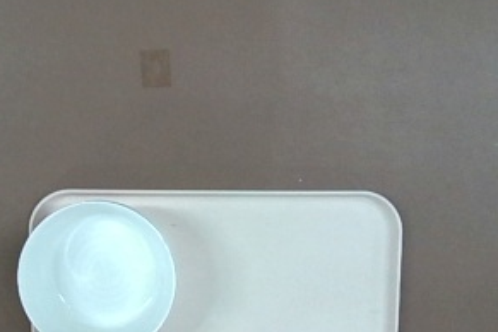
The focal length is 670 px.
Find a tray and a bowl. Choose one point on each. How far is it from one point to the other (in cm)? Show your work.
Tray: at (300, 327), depth ≈ 56.1 cm
Bowl: at (96, 278), depth ≈ 54.1 cm
Offset in the image plane ≈ 17.4 cm
Depth offset = 56.1 - 54.1 = 2.0 cm
Distance = √(offset in the image plane² + depth offset²) = √(17.4² + 2.0²) = 17.5 cm
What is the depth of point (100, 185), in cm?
54.8
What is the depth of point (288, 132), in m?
0.54
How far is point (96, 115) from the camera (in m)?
0.54
